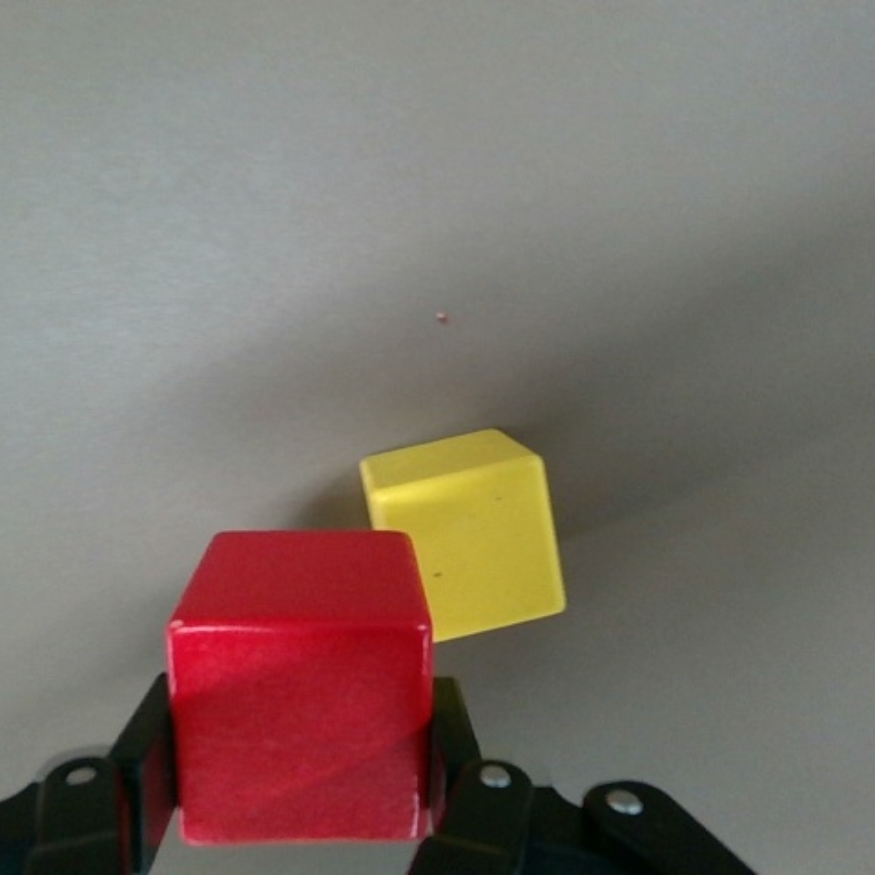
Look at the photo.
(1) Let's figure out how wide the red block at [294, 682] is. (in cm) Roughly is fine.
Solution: Approx. 5 cm.
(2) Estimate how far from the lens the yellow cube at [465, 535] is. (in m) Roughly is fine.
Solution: Approx. 0.21 m.
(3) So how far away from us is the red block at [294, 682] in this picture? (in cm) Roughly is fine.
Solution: Approx. 13 cm.
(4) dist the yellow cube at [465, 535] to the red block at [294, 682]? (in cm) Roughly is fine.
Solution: Approx. 9 cm.
